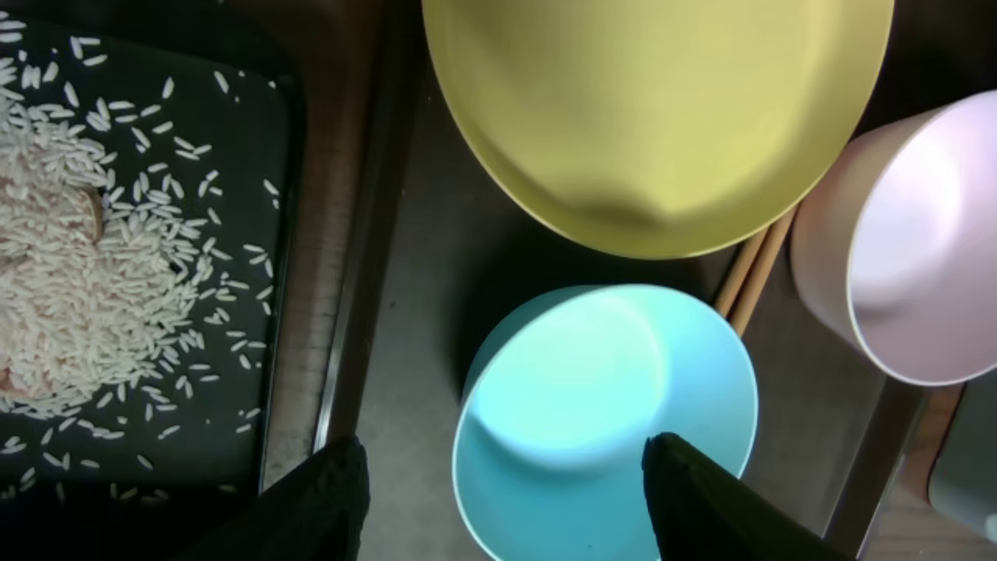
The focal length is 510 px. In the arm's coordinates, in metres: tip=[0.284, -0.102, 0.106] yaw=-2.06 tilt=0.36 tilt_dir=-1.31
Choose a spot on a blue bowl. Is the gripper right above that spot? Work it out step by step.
Blue bowl: pixel (600, 388)
Going straight down, the gripper lands at: (425, 305)
Offset right in the image ≈ 0.076 m
Offset up in the image ≈ -0.043 m
Image right, in the arm's axes = (cos(yaw), sin(yaw)) = (cos(-2.06), sin(-2.06)) = (-0.470, -0.883)
Image up, in the arm's axes = (-sin(yaw), cos(yaw)) = (0.883, -0.470)
Move = offset right × image right + offset up × image up = 0.076 × (-0.470, -0.883) + (-0.043) × (0.883, -0.470) = (-0.074, -0.047) m
Target = tip + move = (0.284, -0.102) + (-0.074, -0.047) = (0.210, -0.149) m
Distance to move = √((-0.074)² + (-0.047)²) = 0.088 m
Lined up (within 0.02 m)? 0.088 ≥ 0.02, so no
